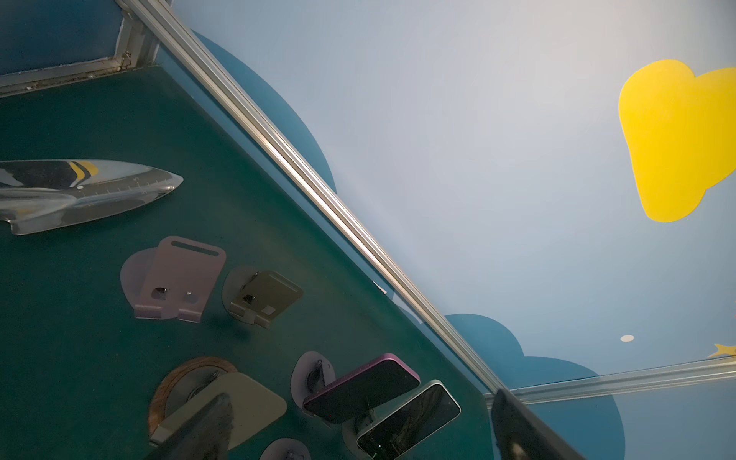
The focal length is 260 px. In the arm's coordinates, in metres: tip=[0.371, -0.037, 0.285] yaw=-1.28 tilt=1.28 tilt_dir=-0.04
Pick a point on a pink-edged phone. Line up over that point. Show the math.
Pink-edged phone: pixel (384, 379)
Spot straight below the gripper: (142, 451)
Error right in the image ≈ 0.175 m
Error up in the image ≈ 0.062 m
Image right, in the arm's axes = (cos(yaw), sin(yaw)) = (cos(-1.28), sin(-1.28)) = (0.287, -0.958)
Image up, in the arm's axes = (-sin(yaw), cos(yaw)) = (0.958, 0.287)
Move = error right × image right + error up × image up = 0.175 × (0.287, -0.958) + 0.062 × (0.958, 0.287) = (0.110, -0.150) m
Goal = tip + move = (0.371, -0.037) + (0.110, -0.150) = (0.481, -0.187) m
Distance to move = √(0.110² + (-0.150)²) = 0.186 m
Lined up before moving (within 0.02 m)? 0.186 ≥ 0.02, so no
